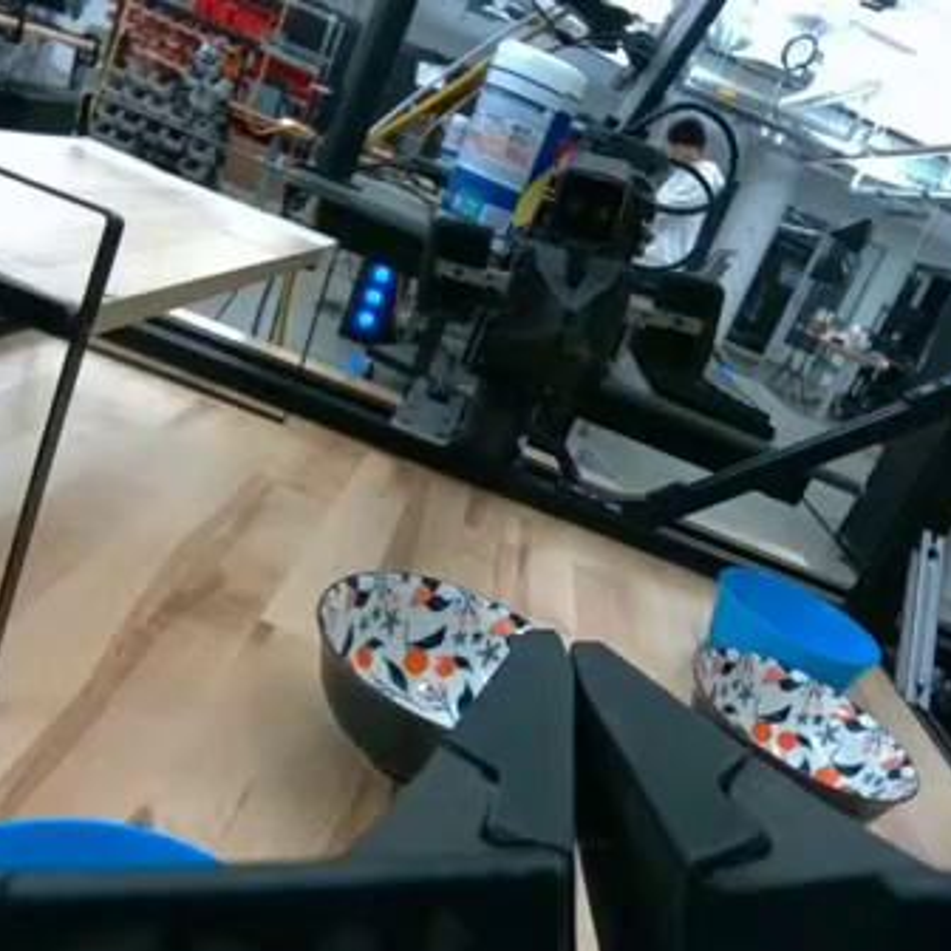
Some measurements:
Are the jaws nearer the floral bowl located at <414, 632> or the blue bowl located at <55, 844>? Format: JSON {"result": "blue bowl"}
